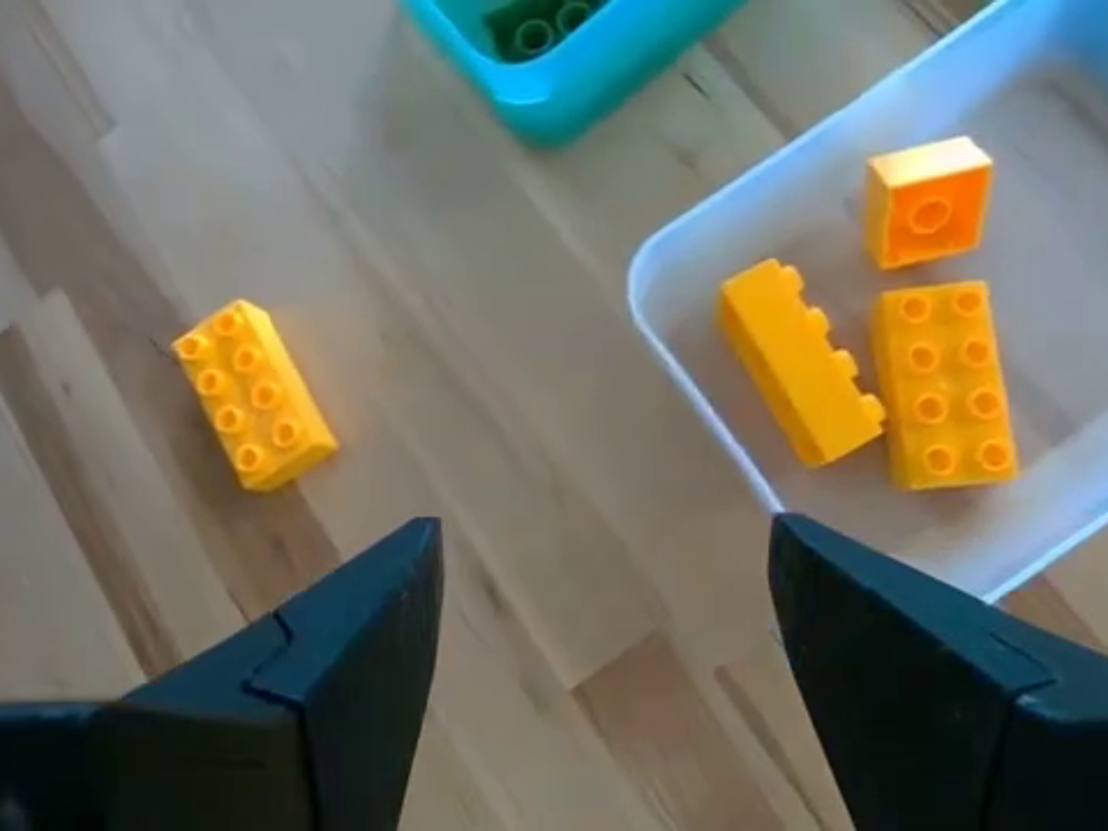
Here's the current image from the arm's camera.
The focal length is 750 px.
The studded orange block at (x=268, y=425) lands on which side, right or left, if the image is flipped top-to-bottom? left
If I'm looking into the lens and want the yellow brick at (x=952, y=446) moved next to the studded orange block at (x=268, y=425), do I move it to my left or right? right
